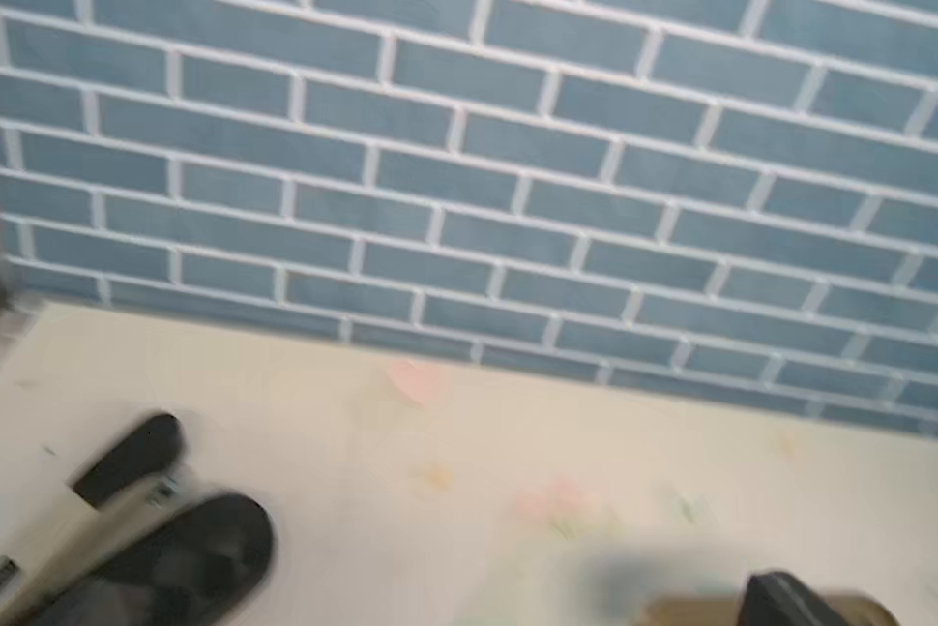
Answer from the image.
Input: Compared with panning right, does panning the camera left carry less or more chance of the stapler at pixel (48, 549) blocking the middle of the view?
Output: More.
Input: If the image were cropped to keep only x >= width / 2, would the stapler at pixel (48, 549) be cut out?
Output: Yes.
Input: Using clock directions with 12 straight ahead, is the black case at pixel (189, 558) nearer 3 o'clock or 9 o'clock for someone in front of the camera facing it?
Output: 3 o'clock.
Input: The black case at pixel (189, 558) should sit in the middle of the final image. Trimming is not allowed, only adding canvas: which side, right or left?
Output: Left.
